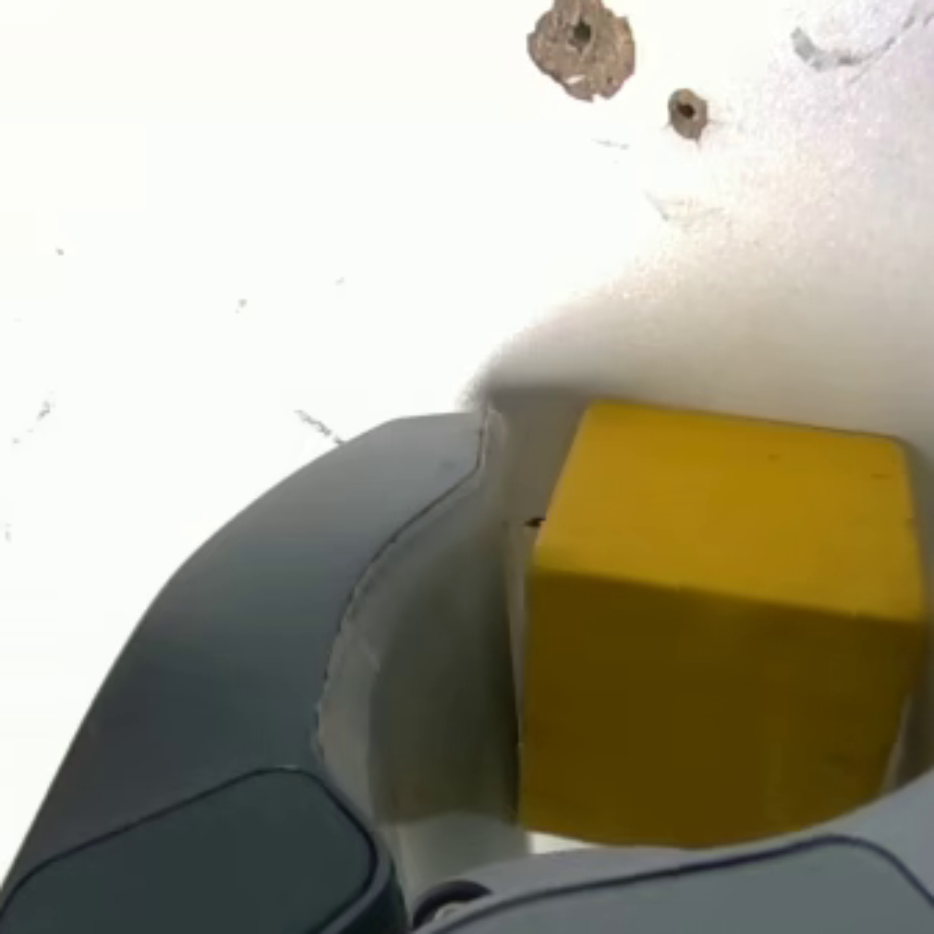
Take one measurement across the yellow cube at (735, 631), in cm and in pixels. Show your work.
Actual size ≈ 4.1 cm
Opposite edges: (524, 617), (928, 644)
Size in the image = √((928 - 524)² + (644 - 617)²) = 405 px
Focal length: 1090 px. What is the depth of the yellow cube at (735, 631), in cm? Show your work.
Depth = focal length · actual size / size in the image = 1090 · 4.1 / 405 = 11.0 cm
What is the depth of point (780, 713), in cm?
11.3
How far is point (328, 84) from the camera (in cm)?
13.1
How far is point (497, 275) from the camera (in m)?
0.14
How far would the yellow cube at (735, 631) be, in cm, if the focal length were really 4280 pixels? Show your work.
Depth = focal length · actual size / size in the image = 4280 · 4.1 / 405 = 43.3 cm
